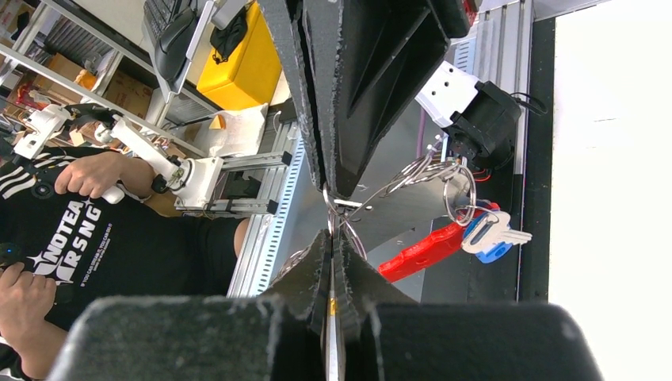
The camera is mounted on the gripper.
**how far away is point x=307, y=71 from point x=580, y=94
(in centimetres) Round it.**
53 cm.

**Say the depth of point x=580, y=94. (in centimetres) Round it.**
49 cm.

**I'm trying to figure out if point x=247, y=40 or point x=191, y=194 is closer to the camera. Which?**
Point x=191, y=194.

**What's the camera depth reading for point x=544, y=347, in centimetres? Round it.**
3 cm.

